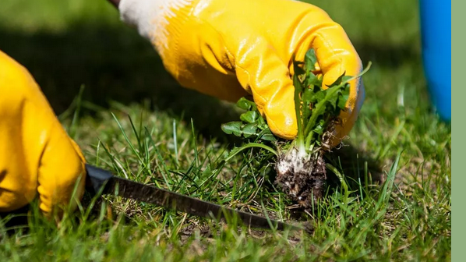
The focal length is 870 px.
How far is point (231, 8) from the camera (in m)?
0.61
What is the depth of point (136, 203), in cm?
59.0
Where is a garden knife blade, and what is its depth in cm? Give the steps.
Location: (171, 199)
Opposite edges: (87, 178), (301, 228)
Apparent size = √((301 - 87)² + (228 - 178)²) = 220 px
True size ≈ 14.2 cm
Distance = focal length · true size / apparent size = 870 · 14.2 / 220 = 56.2 cm
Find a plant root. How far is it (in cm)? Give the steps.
Location: (301, 177)
Opposite edges: (291, 150), (312, 205)
Apparent size = √((312 - 291)² + (205 - 150)²) = 59 px
True size ≈ 3.9 cm
Distance = focal length · true size / apparent size = 870 · 3.9 / 59 = 57.5 cm
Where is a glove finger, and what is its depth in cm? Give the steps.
Location: (335, 67)
Opposite edges: (329, 23), (352, 126)
Apparent size = √((352 - 329)² + (126 - 23)²) = 106 px
True size ≈ 7.1 cm
Distance = focal length · true size / apparent size = 870 · 7.1 / 106 = 58.3 cm
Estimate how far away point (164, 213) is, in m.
0.58
